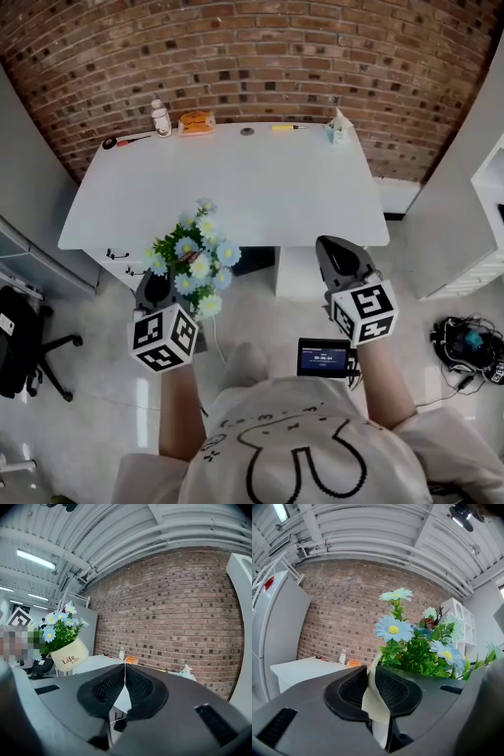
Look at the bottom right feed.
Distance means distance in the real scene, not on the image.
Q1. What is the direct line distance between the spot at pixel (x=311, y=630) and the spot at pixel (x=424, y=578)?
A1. Approximately 2147 mm.

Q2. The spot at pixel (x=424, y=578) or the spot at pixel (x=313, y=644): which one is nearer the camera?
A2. The spot at pixel (x=313, y=644) is the nearer one.

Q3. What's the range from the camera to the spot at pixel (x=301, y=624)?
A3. Its depth is about 673 mm.

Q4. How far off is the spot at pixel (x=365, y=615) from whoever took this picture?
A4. Estimated at 924 mm.

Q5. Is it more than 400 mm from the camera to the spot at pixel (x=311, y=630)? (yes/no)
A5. yes

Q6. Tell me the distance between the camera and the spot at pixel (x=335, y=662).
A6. Somewhere near 739 mm.

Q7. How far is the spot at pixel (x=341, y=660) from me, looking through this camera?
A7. Depth: 710 mm.

